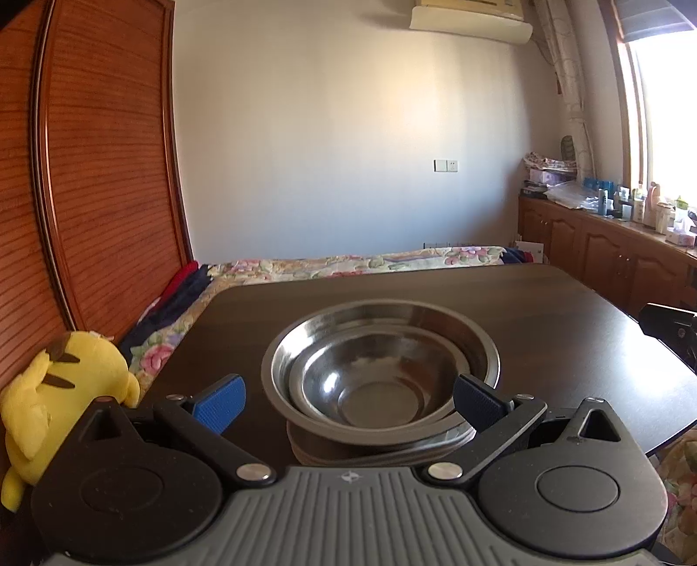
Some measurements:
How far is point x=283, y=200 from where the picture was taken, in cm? 215.9 centimeters.
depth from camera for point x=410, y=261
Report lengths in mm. The depth is 1480 millimeters.
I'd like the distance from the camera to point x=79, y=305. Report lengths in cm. Approximately 64.8 centimeters.
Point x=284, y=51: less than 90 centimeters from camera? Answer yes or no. No.
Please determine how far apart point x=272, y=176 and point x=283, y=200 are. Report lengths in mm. That's roughly 195 millimeters.
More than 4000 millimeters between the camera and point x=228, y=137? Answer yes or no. No.
